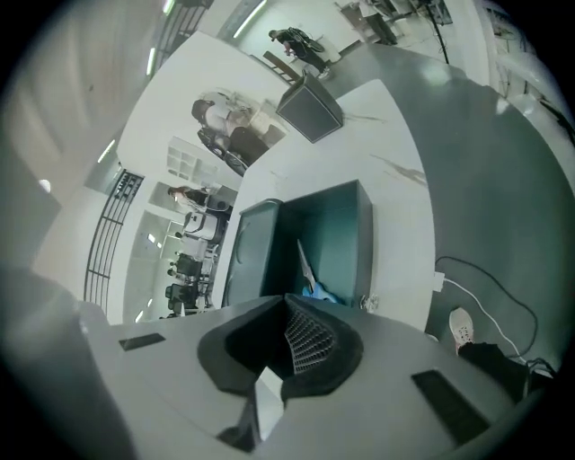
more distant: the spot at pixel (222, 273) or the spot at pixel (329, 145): the spot at pixel (222, 273)
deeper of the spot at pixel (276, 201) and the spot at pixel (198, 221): the spot at pixel (198, 221)
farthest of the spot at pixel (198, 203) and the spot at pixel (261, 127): the spot at pixel (198, 203)
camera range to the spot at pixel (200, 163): 238 cm
